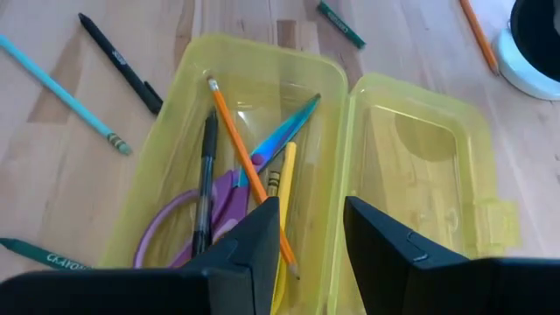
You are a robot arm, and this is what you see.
required lateral move for the black pen at (207, 178) ... left
sideways alignment to the yellow pencil at (282, 189) (cm) ... left: 1.3
claw tip to the orange pencil at (249, 171) distance (cm) ... 12.2
